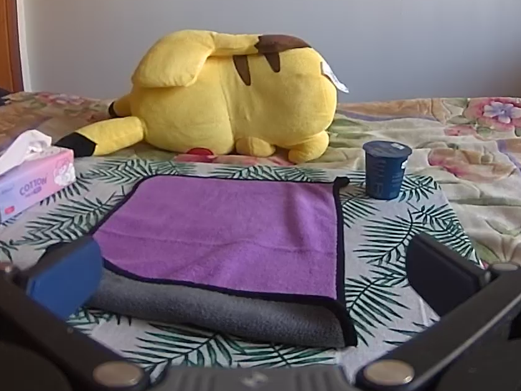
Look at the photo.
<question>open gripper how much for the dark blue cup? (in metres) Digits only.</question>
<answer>0.052</answer>
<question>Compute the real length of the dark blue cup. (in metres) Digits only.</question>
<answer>0.079</answer>
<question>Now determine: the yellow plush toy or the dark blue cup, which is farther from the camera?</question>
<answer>yellow plush toy</answer>
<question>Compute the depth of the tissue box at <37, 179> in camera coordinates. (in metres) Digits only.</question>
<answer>0.564</answer>
